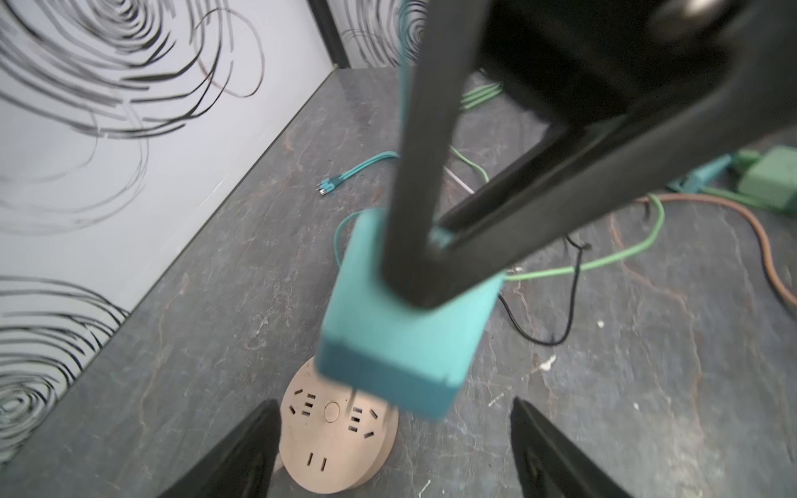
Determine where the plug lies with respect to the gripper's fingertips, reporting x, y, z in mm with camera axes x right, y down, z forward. 2, -33, -24
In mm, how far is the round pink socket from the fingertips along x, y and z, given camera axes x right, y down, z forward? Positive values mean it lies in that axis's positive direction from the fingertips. -52, 93, 125
